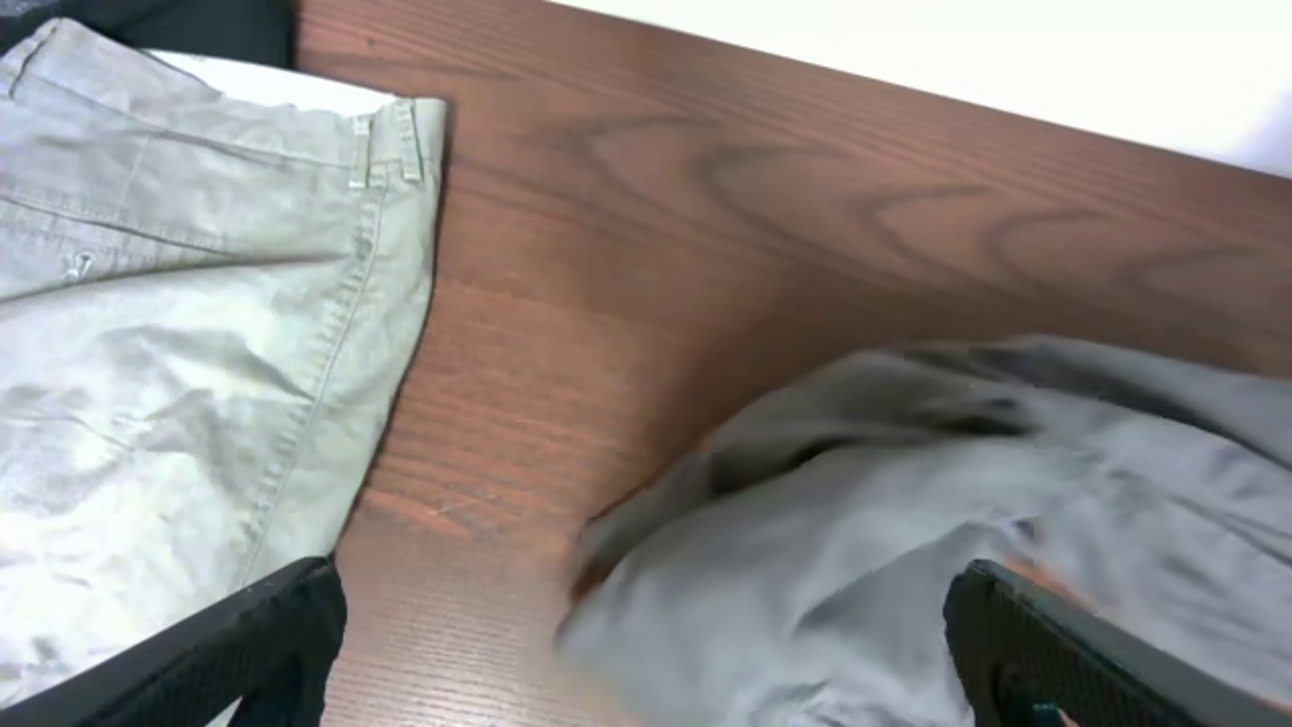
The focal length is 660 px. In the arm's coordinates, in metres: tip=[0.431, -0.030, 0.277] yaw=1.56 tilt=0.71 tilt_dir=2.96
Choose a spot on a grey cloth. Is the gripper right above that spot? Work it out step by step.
Grey cloth: pixel (217, 221)
Where the gripper would land: (575, 545)
Offset right in the image ≈ -0.203 m
Offset up in the image ≈ 0.170 m
Image right, in the arm's axes = (cos(yaw), sin(yaw)) = (cos(1.56), sin(1.56)) = (0.011, 1.000)
Image up, in the arm's axes = (-sin(yaw), cos(yaw)) = (-1.000, 0.011)
Move = offset right × image right + offset up × image up = -0.203 × (0.011, 1.000) + 0.170 × (-1.000, 0.011) = (-0.172, -0.201) m
Goal = tip + move = (0.431, -0.030) + (-0.172, -0.201) = (0.259, -0.231) m
Distance to move = √((-0.172)² + (-0.201)²) = 0.265 m
Lined up (within 0.02 m)? 0.265 ≥ 0.02, so no
